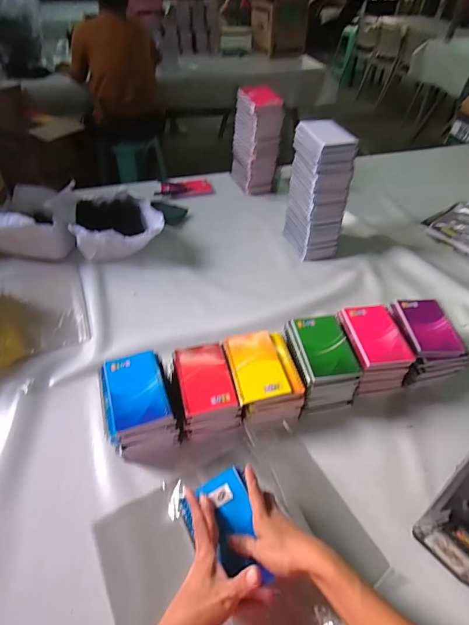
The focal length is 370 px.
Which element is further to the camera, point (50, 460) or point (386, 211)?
point (386, 211)

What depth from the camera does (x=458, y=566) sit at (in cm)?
45.4

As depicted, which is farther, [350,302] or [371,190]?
[371,190]

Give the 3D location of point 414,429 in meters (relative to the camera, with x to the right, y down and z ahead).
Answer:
(0.299, 0.195, 0.611)

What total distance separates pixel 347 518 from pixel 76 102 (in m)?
2.209

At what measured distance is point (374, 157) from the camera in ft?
4.713

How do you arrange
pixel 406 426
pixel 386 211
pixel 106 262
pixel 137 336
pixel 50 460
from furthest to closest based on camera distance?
pixel 386 211, pixel 106 262, pixel 137 336, pixel 406 426, pixel 50 460

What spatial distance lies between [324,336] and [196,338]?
261 mm

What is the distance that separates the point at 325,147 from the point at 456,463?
0.616 m

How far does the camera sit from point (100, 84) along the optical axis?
1.718 metres

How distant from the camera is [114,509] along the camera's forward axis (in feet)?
1.712

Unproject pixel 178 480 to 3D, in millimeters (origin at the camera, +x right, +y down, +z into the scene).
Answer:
(-85, 256, 563)

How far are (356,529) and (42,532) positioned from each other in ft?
1.392

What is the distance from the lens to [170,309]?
0.811 m

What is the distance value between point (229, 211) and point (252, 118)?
0.798 ft

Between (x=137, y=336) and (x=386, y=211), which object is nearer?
(x=137, y=336)

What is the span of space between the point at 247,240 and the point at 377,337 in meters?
0.456

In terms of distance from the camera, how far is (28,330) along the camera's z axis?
74.4 cm

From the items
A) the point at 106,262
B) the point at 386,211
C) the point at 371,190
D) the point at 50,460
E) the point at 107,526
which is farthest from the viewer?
the point at 371,190

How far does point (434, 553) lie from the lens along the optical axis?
47.4cm

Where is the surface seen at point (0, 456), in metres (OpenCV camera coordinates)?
(-0.362, 0.223, 0.572)

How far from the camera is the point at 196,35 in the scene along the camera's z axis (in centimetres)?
229.2

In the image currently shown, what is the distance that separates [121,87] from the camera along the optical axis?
172.7 cm
